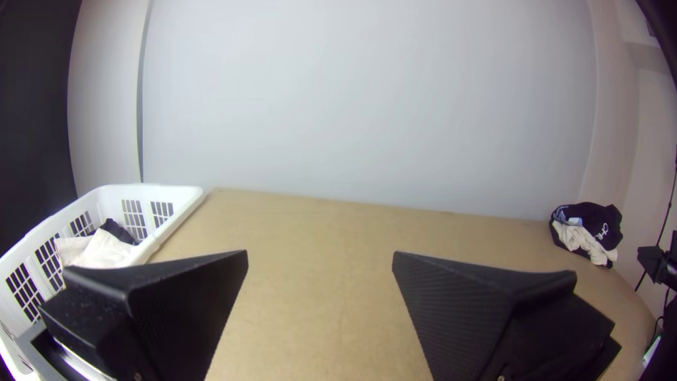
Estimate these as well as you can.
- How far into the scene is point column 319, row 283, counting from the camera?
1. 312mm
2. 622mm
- 1.
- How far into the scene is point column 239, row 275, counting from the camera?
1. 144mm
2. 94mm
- 2.
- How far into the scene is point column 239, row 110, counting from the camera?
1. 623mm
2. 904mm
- 1.
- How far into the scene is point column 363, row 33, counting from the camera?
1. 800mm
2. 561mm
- 2.
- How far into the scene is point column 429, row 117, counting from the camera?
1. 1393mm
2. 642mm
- 2.
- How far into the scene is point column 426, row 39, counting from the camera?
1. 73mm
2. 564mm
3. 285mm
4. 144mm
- 2.
